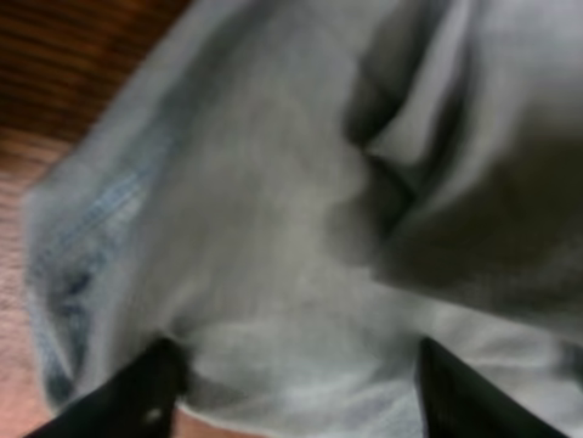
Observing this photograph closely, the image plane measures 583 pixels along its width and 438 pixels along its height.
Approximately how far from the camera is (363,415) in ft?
0.344

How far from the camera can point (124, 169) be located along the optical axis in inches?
3.18

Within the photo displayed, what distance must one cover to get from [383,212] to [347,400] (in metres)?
0.052

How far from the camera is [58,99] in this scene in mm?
82

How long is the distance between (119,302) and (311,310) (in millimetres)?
44

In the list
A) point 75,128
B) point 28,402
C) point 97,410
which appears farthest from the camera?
point 28,402

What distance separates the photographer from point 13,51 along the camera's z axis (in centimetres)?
7.9

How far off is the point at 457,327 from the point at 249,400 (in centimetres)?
5.6

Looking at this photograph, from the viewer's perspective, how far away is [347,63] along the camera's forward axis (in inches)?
3.06

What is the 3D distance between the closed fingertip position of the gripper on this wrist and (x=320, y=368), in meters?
0.007

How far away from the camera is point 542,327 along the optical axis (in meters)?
0.095

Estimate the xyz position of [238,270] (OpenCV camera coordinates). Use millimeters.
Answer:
(-12, 12, 89)

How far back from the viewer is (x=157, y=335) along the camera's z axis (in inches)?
3.66

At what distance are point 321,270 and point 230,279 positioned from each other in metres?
0.021

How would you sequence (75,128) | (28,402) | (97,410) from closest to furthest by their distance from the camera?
(97,410) < (75,128) < (28,402)

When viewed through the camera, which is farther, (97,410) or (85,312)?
(85,312)

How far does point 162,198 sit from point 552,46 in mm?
86

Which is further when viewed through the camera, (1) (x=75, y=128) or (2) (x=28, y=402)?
(2) (x=28, y=402)

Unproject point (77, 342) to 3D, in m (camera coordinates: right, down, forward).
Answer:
(-0.050, 0.029, 0.093)

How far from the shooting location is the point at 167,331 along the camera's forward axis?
93mm

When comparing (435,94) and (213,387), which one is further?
(213,387)

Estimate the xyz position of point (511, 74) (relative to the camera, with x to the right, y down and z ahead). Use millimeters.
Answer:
(46, -30, 80)

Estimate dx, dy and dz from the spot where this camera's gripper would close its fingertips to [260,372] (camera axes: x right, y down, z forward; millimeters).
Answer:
(-9, 4, 3)

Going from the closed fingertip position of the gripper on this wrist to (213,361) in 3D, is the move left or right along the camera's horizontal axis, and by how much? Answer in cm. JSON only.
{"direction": "left", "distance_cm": 2.1}

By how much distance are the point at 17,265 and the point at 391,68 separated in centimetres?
9.5

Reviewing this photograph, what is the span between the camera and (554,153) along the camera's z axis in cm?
8.5
